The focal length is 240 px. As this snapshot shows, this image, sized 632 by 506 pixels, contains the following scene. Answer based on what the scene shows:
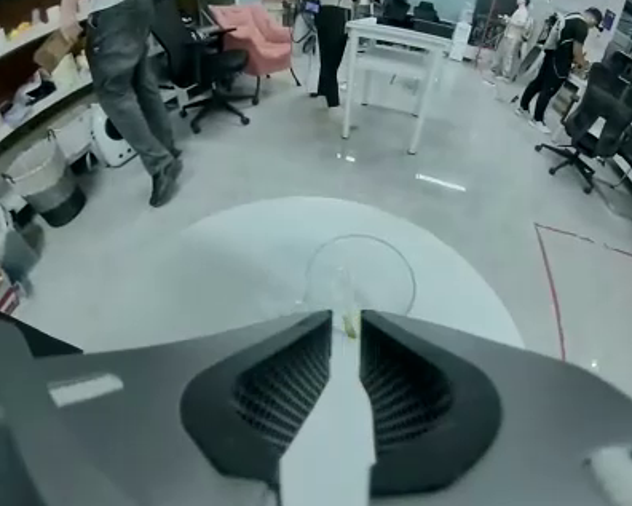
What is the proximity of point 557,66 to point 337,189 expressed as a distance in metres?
2.824

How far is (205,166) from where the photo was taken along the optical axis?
1459mm

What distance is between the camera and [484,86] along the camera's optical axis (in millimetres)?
2568

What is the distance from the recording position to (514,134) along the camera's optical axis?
1.777 metres

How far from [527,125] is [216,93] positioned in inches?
133.23

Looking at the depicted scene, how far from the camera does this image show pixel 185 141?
1.612m

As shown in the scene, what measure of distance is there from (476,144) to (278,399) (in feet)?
7.483

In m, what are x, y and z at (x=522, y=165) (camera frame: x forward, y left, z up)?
(1.499, -1.735, 0.661)

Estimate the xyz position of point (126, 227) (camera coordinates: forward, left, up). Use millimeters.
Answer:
(1211, 1065, 93)

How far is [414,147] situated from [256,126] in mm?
1224

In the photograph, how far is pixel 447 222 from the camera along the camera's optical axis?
1208 mm

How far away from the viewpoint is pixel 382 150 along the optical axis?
1549 millimetres

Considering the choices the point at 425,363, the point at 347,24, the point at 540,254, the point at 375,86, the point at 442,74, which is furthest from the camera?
the point at 442,74

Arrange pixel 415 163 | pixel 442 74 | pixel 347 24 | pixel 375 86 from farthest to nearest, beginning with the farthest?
pixel 442 74 > pixel 375 86 > pixel 415 163 > pixel 347 24

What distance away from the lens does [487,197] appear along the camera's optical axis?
4.279 feet

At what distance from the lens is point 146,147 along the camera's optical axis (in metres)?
1.071

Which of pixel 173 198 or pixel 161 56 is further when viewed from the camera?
pixel 161 56

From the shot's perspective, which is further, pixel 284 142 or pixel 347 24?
pixel 284 142

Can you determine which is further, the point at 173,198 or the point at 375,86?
the point at 375,86

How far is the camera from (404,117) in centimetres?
183.5

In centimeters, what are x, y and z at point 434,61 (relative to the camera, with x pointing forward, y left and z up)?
(97.9, -66.0, 106.1)

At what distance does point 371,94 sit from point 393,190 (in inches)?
56.19

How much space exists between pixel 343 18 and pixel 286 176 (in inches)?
46.45
